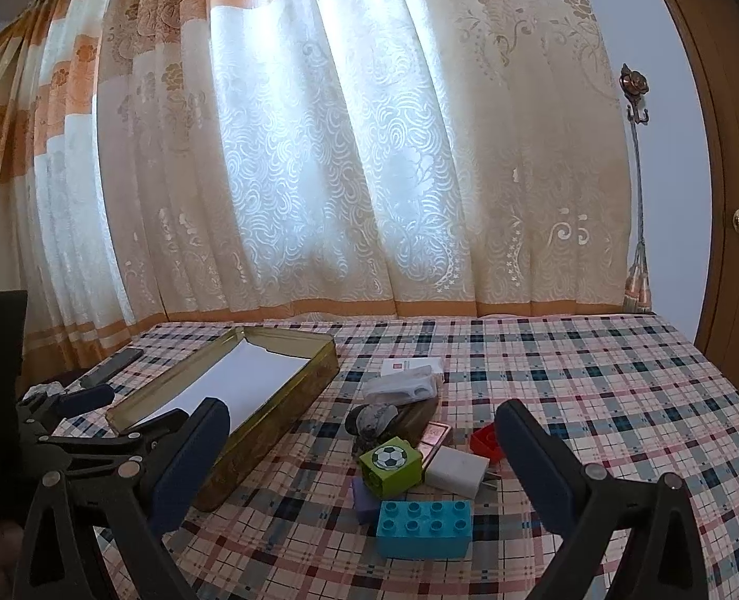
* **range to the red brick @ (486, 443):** 262 millimetres
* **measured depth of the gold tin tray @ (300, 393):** 362 millimetres
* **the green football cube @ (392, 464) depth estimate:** 220 millimetres
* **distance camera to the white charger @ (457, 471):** 235 millimetres
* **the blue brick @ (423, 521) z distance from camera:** 177 millimetres
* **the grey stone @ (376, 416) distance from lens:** 279 millimetres
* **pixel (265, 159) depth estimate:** 550 millimetres
